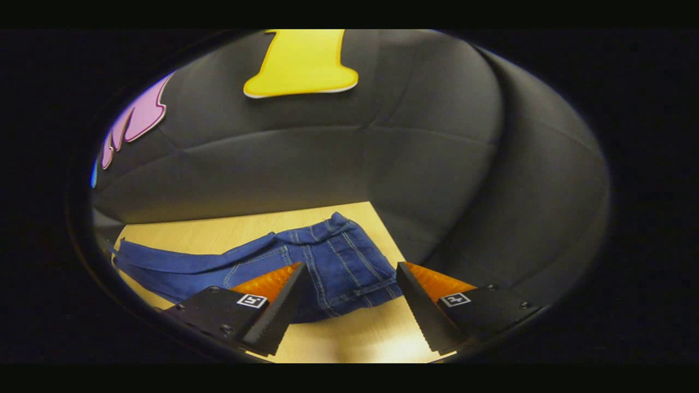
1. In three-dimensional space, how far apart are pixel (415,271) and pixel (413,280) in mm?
approx. 18 millimeters
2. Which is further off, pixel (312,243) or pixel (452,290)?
pixel (312,243)
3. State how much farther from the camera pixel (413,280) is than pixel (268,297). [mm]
approx. 28 millimeters
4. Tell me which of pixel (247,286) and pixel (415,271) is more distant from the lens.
pixel (415,271)
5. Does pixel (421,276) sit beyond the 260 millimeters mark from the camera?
no
